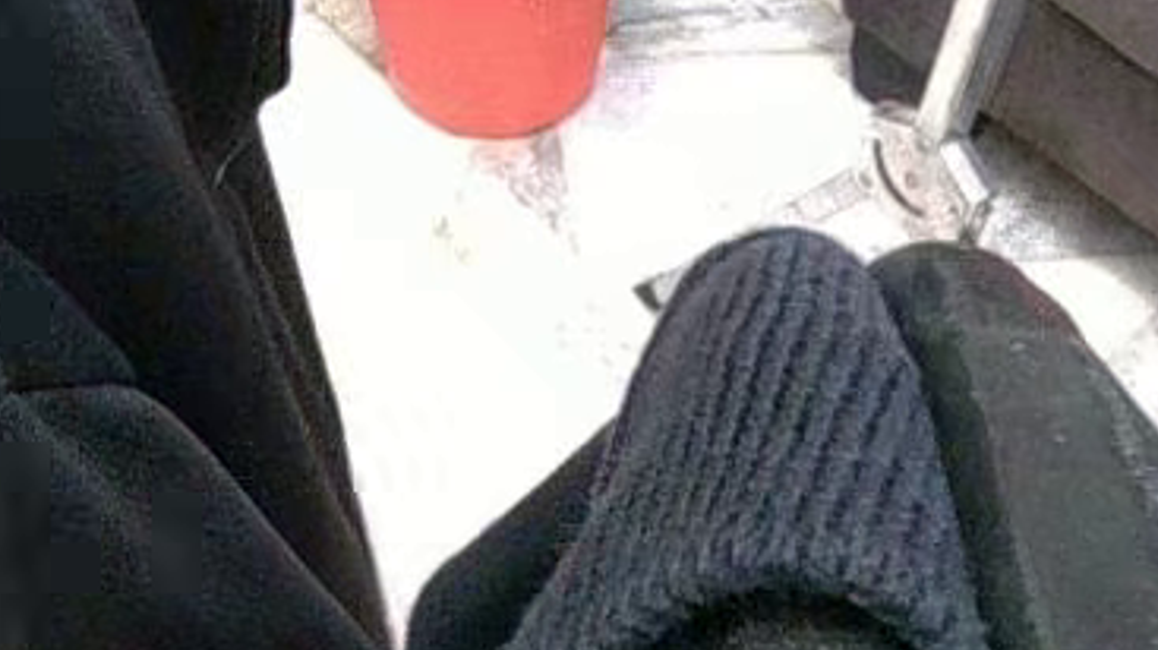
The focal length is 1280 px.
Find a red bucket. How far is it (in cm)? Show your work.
Location: (490, 33)
Endpoints: (382, 43), (605, 0)
Apparent size = √((605 − 382)² + (43 − 0)²) = 227 px
Actual size ≈ 18.3 cm
Depth = focal length × actual size ÷ apparent size = 1280 × 18.3 ÷ 227 = 103.2 cm
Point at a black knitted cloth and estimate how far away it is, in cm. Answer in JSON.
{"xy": [771, 452], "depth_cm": 6.4}
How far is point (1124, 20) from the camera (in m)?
0.829
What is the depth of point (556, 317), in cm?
95.4
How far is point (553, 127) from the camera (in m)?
1.076
